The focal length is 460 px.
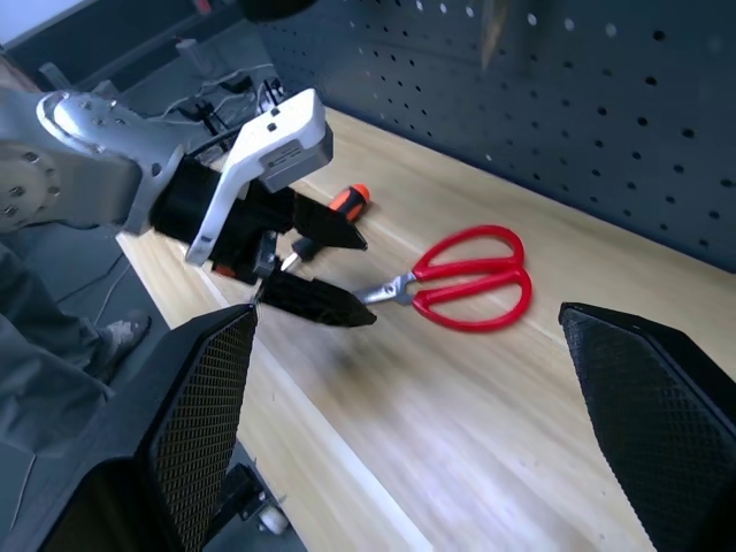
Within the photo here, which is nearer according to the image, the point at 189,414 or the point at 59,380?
the point at 189,414

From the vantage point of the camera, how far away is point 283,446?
0.301 metres

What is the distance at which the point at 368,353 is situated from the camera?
0.323m

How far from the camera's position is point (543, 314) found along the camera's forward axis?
30.0cm

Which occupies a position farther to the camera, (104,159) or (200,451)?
(104,159)

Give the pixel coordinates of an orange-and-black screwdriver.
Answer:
(343, 207)

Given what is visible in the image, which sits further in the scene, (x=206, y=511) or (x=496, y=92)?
(x=496, y=92)

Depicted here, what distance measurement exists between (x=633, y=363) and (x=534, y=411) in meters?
0.205

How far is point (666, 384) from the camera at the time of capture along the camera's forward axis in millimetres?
68

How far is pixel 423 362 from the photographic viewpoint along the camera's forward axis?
1.000ft

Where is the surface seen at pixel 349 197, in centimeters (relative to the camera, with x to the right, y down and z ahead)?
(-1.2, -6.9, 40.5)

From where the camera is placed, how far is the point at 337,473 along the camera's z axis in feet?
0.914

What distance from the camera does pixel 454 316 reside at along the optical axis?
322 millimetres

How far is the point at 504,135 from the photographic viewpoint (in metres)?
0.375

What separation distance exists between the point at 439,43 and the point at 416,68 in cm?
4.6

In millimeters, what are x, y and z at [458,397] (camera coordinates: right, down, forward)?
(60, 76, 283)

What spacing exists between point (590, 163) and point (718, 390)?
30.4cm

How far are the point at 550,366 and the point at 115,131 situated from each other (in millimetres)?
278
